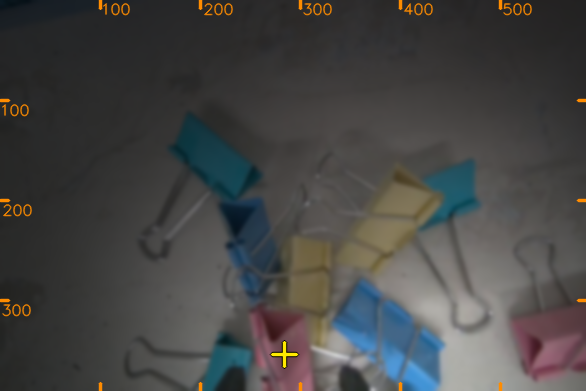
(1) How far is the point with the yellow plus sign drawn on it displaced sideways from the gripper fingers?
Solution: Best guess: 4 mm left.
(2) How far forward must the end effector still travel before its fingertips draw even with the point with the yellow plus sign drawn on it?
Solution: Around 24 mm to go.
